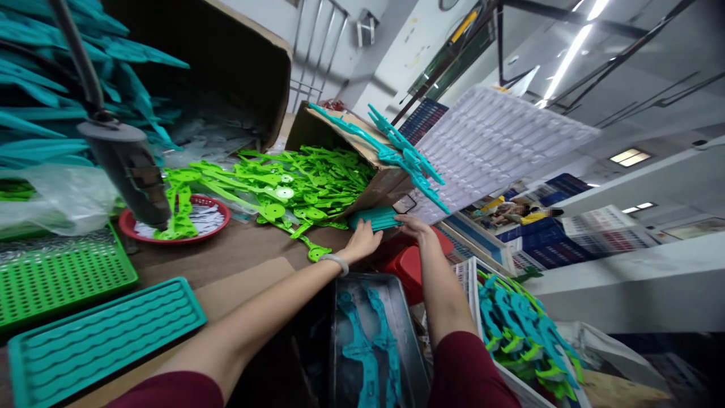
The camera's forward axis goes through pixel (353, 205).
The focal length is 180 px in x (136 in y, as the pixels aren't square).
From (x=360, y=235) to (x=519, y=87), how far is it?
1.438 metres

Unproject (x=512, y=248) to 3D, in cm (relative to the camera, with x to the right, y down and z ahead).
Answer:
(216.4, 77.0, 242.3)

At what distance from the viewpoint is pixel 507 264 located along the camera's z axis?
1.767 m

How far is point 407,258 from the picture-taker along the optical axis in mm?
916

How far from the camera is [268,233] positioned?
0.423 m

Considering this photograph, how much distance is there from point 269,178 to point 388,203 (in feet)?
1.341

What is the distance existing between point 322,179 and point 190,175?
31.3 cm

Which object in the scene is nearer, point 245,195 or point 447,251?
point 245,195

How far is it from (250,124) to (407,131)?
1.643 m

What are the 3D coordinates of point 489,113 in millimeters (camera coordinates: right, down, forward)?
(404, -364, 529)

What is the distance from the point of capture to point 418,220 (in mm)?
510

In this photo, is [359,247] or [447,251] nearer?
[359,247]

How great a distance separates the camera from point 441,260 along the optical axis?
41.4 cm

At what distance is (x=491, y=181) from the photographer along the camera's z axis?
0.549m

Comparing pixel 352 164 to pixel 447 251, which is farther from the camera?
pixel 447 251

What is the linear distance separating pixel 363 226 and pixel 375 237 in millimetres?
54

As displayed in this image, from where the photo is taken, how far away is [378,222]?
0.517 metres

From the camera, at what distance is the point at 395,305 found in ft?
2.237

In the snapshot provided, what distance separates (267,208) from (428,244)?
42.1 cm

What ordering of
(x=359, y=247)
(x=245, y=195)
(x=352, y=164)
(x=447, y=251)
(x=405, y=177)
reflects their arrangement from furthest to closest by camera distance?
(x=447, y=251), (x=352, y=164), (x=405, y=177), (x=245, y=195), (x=359, y=247)

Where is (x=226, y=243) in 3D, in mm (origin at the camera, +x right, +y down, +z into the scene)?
(-263, 102, 365)

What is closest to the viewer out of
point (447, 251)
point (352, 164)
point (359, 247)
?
point (359, 247)

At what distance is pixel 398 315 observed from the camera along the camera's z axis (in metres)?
0.651
